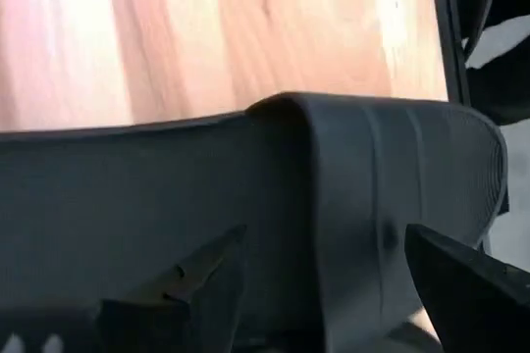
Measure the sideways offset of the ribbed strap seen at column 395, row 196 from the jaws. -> Right: 0.026 m.
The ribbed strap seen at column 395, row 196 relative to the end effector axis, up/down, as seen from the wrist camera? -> Up: 0.009 m.
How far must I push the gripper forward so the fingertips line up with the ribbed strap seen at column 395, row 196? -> 0.013 m.
